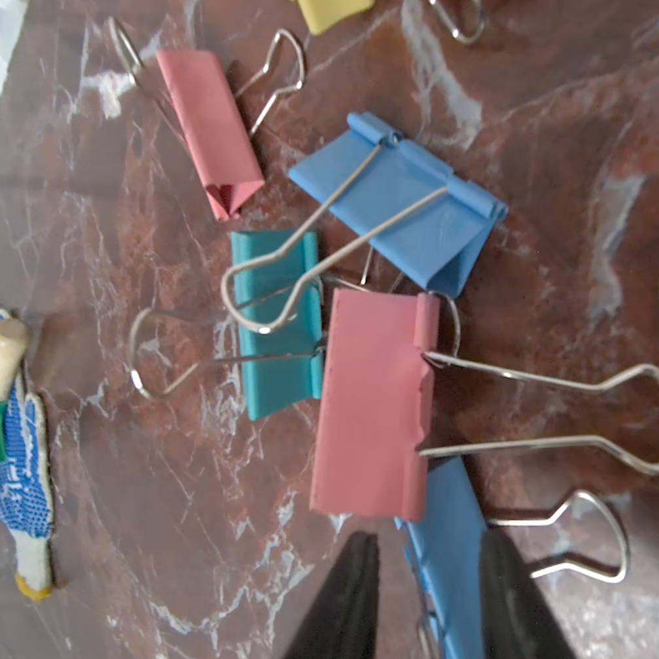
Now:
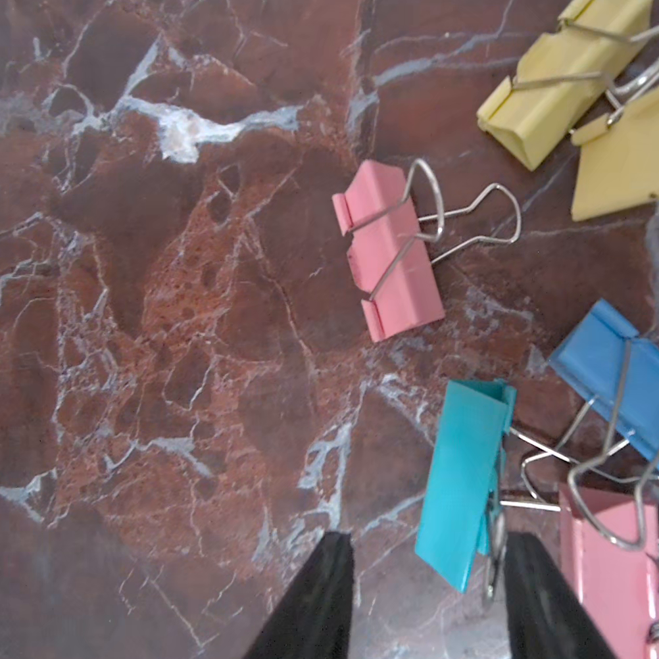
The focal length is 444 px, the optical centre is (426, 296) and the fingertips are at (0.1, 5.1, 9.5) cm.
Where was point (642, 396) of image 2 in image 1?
[380, 200]
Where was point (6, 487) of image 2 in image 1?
[90, 395]
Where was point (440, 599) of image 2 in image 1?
[308, 446]
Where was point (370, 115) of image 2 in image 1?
[197, 13]
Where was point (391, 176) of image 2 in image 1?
[191, 59]
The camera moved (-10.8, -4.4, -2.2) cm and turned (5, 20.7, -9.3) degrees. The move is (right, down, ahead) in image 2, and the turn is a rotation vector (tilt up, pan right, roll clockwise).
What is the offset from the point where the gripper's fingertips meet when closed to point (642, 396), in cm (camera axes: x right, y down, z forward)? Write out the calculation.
Match in image 1: (380, 200)
Lens distortion: small
Without the rotation = (380, 200) rotated by (-5, -20.7, 9.3) degrees = (222, 212)
Disparity in x = 222 − 642 = -420 px
Pixels from centre = 222 − 426 = -204 px
Depth = (focal length × move right − pixels from centre × move ahead) ÷ disparity = (444 × (-10.8) − (-204) × (-2.2)) ÷ (-420) = (-4795.2 − 448.8) ÷ (-420) = -5244 ÷ (-420) = 12.5 cm
Right of the camera ≈ 6.1 cm
Down from the camera ≈ 2.6 cm
Offset = (right, down, depth) − fingertips = (6.1, 2.6, 12.5) − (0.1, 5.1, 9.5) = (6.0, -2.5, 3.0) cm
Between the fingers? no
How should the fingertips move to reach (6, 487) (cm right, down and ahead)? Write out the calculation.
Match in image 1: (90, 395)
Lens distortion: small
Without the rotation = (90, 395) rotated by (-5, -20.7, 9.3) degrees = (-322, 395)
Disparity in x = -322 − 6 = -328 px
Pixels from centre = -322 − 426 = -748 px
Depth = (focal length × move right − pixels from centre × move ahead) ÷ disparity = (444 × (-10.8) − (-748) × (-2.2)) ÷ (-328) = (-4795.2 − 1645.6) ÷ (-328) = -6440.8 ÷ (-328) = 19.6 cm
Right of the camera ≈ -18.6 cm
Down from the camera ≈ 7.9 cm
Offset = (right, down, depth) − fingertips = (-18.6, 7.9, 19.6) − (0.1, 5.1, 9.5) = (-18.7, 2.8, 10.1) cm
Between the fingers? no
